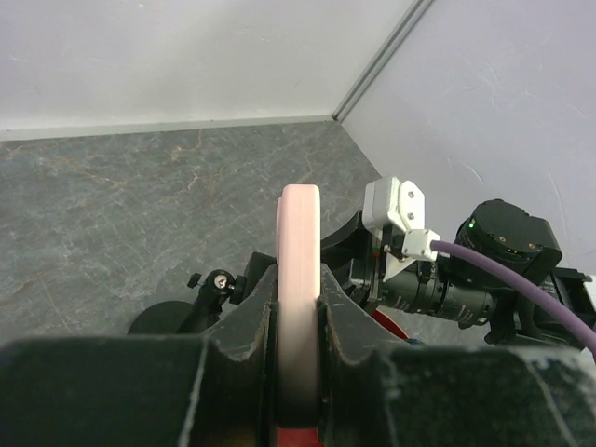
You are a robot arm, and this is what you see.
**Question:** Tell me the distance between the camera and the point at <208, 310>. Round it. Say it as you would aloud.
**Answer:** Thirty-two centimetres

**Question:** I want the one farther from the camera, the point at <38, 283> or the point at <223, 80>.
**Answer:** The point at <223, 80>

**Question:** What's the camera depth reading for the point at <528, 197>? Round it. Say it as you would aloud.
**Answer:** Seventy-five centimetres

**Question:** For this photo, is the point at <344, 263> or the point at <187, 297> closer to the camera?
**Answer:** The point at <344, 263>

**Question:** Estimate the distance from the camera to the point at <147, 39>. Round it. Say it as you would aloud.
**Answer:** Fifty-two centimetres

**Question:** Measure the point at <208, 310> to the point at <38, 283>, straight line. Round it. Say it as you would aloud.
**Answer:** Twenty-four centimetres

